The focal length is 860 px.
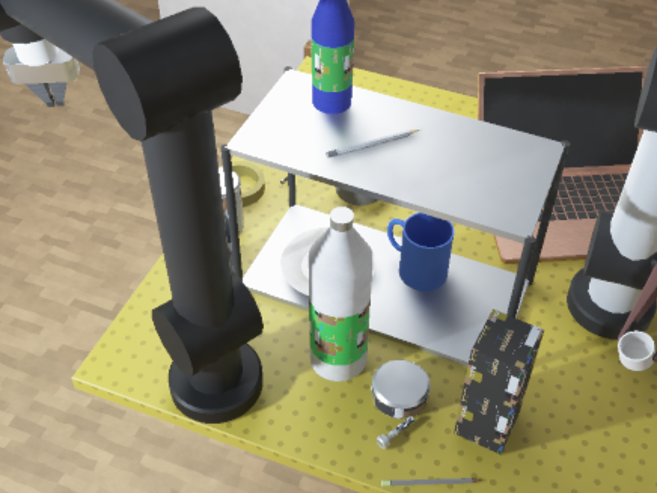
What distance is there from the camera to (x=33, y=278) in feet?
8.61

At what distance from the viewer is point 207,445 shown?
2.24m

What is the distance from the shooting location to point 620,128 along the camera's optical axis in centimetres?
159.1

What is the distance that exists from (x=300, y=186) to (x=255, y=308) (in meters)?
0.47

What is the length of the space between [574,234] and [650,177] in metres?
0.38

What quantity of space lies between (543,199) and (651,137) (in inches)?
6.19

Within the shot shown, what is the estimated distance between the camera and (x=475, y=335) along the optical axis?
53.21 inches

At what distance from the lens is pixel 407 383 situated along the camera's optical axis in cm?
126.3

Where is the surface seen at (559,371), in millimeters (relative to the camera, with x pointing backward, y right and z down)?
(-1320, 355, 192)

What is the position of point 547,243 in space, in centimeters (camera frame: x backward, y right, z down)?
(-148.6, 38.1, -0.5)

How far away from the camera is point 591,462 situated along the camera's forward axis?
121.7cm

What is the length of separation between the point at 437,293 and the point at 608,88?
0.52 metres

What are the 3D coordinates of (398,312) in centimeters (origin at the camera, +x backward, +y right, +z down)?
(-138.2, 11.3, 10.6)

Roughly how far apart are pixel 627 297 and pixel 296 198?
58.7cm

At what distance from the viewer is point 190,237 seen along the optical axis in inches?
39.77

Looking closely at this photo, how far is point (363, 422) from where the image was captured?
1.26 metres

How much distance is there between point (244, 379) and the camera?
126.7 cm
